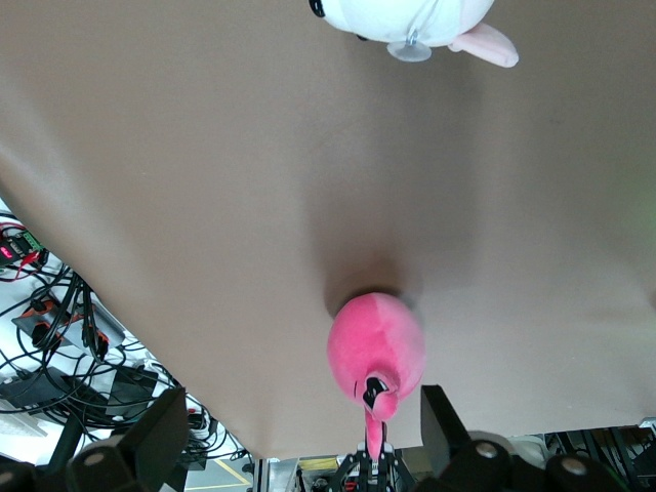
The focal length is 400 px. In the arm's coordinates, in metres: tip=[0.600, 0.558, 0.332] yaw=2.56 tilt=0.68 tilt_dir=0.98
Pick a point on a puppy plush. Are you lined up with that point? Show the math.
Puppy plush: at (410, 21)
Where the gripper would land if it went straight down: (316, 76)
Offset right in the image: about 0.058 m
Offset up in the image: about 0.090 m
Image right, in the arm's axes = (cos(yaw), sin(yaw)) = (cos(2.56), sin(2.56)) = (-0.836, 0.549)
Image up, in the arm's axes = (-sin(yaw), cos(yaw)) = (-0.549, -0.836)
Move = offset right * image right + offset up * image up = 0.058 * (-0.836, 0.549) + 0.090 * (-0.549, -0.836) = (-0.098, -0.043) m
New position = tip + move = (0.600, 0.558) + (-0.098, -0.043) = (0.502, 0.515) m
Length of the move = sqrt((-0.098)^2 + (-0.043)^2) = 0.107 m
Lined up (within 0.02 m)? 0.107 >= 0.02, so no
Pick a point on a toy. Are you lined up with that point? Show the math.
Toy: at (376, 350)
Where the gripper would land if it went straight down: (316, 76)
Offset right in the image: about 0.072 m
Offset up in the image: about -0.309 m
Image right, in the arm's axes = (cos(yaw), sin(yaw)) = (cos(2.56), sin(2.56)) = (-0.836, 0.549)
Image up, in the arm's axes = (-sin(yaw), cos(yaw)) = (-0.549, -0.836)
Move = offset right * image right + offset up * image up = 0.072 * (-0.836, 0.549) + (-0.309) * (-0.549, -0.836) = (0.109, 0.298) m
New position = tip + move = (0.600, 0.558) + (0.109, 0.298) = (0.709, 0.856) m
Length of the move = sqrt(0.109^2 + 0.298^2) = 0.317 m
Lined up (within 0.02 m)? 0.317 >= 0.02, so no
